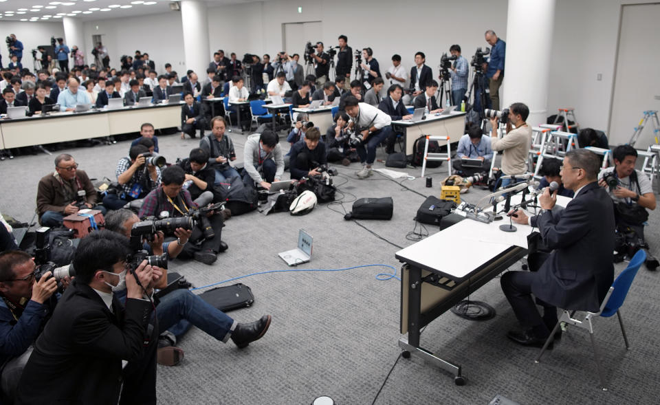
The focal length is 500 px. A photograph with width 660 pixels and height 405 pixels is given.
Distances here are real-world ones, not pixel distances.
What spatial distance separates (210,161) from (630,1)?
712 cm

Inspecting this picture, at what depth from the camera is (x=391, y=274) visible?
13.2 feet

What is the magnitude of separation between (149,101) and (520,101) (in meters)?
7.18

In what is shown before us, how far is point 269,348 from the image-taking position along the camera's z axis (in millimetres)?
3098

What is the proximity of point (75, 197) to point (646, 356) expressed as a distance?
472 centimetres

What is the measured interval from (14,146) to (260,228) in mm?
5669

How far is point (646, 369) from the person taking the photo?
2830 millimetres

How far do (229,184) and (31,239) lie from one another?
2.05 m

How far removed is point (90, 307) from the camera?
6.22 ft

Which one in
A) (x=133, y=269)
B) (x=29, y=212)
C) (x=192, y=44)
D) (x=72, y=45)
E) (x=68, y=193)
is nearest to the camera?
(x=133, y=269)

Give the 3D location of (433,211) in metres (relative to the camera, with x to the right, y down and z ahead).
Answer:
(1.05, 0.09, 5.06)

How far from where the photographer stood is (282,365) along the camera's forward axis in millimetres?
2924

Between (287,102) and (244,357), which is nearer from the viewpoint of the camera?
(244,357)

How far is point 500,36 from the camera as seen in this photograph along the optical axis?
967 centimetres

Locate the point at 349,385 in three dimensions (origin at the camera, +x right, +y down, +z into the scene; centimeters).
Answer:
(11, 100, 274)

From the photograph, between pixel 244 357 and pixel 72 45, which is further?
pixel 72 45

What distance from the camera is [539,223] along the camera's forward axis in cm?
287

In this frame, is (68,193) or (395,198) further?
(395,198)

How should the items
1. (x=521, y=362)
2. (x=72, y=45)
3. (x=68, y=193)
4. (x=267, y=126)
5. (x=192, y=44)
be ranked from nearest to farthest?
1. (x=521, y=362)
2. (x=68, y=193)
3. (x=267, y=126)
4. (x=192, y=44)
5. (x=72, y=45)

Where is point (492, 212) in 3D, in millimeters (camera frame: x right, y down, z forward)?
(1137, 72, 3490)

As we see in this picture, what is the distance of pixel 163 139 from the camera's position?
10156 mm

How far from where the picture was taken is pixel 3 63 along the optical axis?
22.2 metres

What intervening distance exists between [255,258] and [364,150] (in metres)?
3.36
